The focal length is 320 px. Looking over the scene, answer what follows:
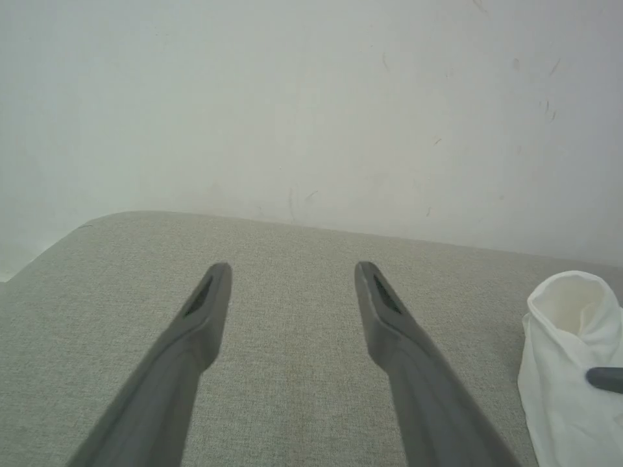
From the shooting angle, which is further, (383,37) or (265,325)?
(383,37)

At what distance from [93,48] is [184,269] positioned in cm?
40.0

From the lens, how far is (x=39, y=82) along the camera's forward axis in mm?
484

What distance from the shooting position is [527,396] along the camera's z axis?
23.0cm

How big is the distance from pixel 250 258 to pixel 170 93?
328 mm

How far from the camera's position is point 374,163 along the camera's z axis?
0.57 m

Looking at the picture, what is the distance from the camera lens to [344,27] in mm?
462

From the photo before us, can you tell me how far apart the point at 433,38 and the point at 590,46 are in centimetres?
25.3

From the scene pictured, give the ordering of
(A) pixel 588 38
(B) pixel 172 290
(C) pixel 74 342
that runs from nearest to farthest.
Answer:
(C) pixel 74 342 < (B) pixel 172 290 < (A) pixel 588 38

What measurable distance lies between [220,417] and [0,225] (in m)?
0.71

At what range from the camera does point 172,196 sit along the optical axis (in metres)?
0.60

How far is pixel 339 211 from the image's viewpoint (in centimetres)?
62.0

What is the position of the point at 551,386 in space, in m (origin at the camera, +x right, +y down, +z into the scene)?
(0.151, 0.096, 0.199)

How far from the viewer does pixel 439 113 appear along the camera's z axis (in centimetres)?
52.6

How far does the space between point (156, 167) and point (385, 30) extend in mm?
449

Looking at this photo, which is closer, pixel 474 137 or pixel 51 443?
pixel 51 443

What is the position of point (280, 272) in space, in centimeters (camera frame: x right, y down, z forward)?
(-3.5, 4.5, 36.0)

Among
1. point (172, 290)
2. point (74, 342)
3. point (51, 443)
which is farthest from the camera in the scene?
point (172, 290)

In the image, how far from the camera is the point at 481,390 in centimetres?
24.6

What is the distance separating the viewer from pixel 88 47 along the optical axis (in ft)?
1.52

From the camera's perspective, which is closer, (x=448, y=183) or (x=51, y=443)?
(x=51, y=443)

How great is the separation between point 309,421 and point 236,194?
0.46 m

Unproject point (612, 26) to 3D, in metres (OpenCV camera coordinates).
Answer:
(0.466, -0.320, 0.460)
